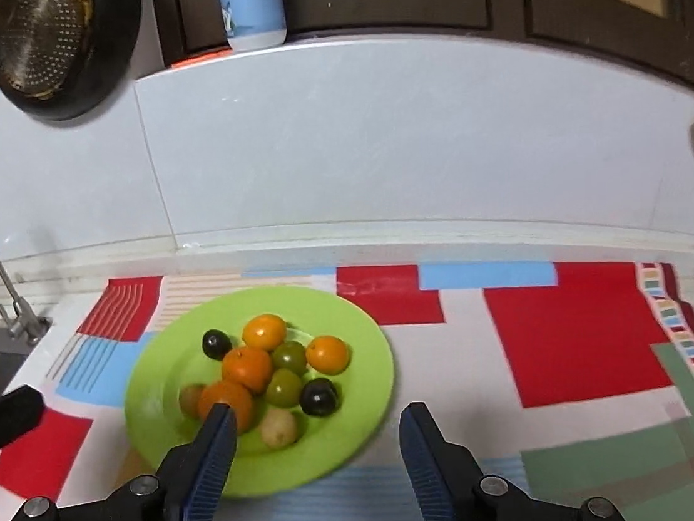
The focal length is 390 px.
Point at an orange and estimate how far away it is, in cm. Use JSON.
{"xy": [328, 352], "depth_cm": 29.0}
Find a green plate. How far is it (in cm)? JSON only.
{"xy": [171, 361], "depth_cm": 32.4}
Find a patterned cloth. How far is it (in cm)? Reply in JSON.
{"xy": [578, 381], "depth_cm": 26.8}
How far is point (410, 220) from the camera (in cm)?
38.4
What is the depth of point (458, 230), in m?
0.381
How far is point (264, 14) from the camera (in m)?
0.276
